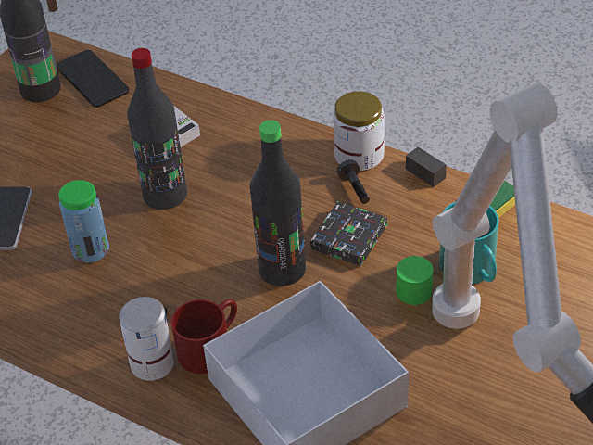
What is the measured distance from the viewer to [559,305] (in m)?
1.53

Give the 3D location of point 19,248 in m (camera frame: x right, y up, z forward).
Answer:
(-0.456, -0.044, 2.088)

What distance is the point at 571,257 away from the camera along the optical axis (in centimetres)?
201.3

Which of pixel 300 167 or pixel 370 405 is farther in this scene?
pixel 300 167

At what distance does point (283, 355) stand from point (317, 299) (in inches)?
3.91

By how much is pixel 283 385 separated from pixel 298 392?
27 mm

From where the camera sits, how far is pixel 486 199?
5.568 ft

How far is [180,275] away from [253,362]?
0.22 m

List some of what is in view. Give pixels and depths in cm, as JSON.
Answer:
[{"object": "bottle", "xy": [277, 212], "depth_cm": 188.4}, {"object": "cylinder", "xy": [414, 280], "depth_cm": 192.7}]

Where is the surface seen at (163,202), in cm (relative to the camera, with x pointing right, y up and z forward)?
(-22.3, 3.3, 212.4)

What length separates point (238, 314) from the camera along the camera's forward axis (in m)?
1.96

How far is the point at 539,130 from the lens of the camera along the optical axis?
152.5 cm

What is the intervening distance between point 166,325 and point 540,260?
583 millimetres

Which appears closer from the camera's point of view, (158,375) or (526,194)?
(526,194)

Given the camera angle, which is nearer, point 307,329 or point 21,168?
point 307,329

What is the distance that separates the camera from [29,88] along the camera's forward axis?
2.33 m

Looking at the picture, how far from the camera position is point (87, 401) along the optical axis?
283.5cm

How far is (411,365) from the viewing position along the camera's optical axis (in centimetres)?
187.7
